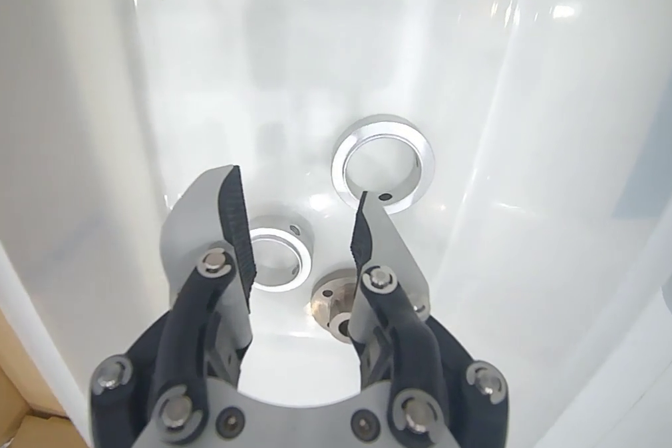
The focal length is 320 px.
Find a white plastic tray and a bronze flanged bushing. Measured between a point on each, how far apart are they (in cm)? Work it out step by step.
White plastic tray: pixel (48, 144), depth ≈ 15.1 cm
Bronze flanged bushing: pixel (333, 304), depth ≈ 20.2 cm
Offset in the image plane ≈ 17.2 cm
Depth offset = 20.2 − 15.1 = 5.1 cm
Total distance = √(offset in the image plane² + depth offset²) = √(17.2² + 5.1²) = 17.9 cm
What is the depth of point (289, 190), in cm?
18.0
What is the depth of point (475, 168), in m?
0.164
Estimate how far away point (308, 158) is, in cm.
17.0
